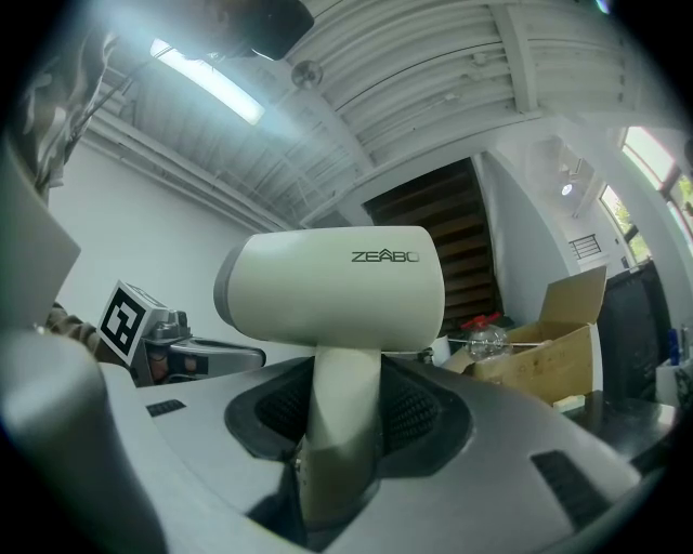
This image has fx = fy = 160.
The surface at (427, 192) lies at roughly 1587 mm from the camera.
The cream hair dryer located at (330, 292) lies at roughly 75 mm from the camera.
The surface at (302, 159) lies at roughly 1493 mm from the camera.
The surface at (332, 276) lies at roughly 76 mm from the camera.
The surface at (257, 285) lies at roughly 82 mm from the camera.
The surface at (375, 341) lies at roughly 79 mm from the camera.
